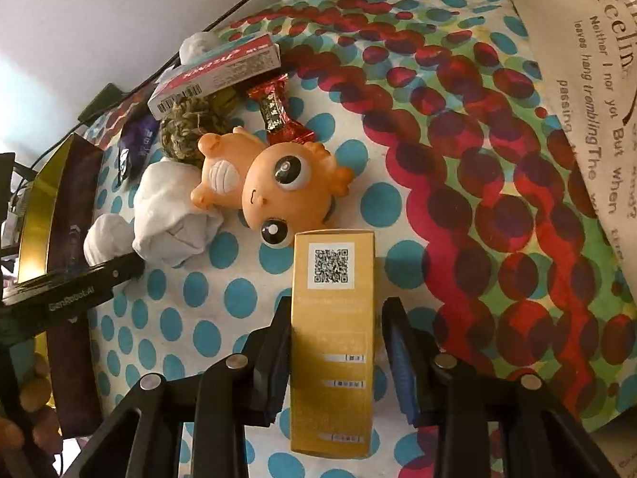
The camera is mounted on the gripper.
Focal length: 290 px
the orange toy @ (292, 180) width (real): 5.2cm.
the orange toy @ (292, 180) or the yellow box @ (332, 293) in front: The yellow box.
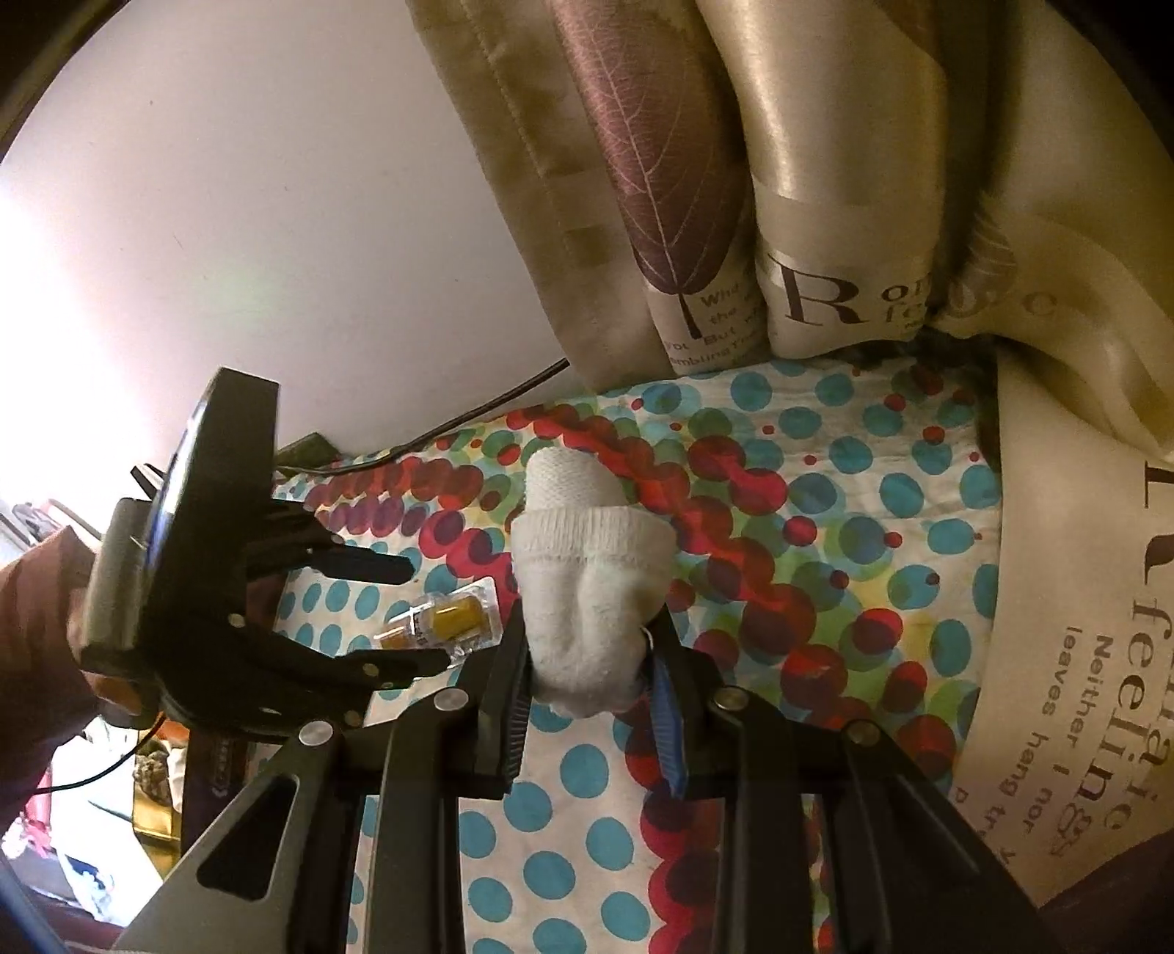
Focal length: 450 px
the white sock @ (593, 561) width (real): 3.7cm.
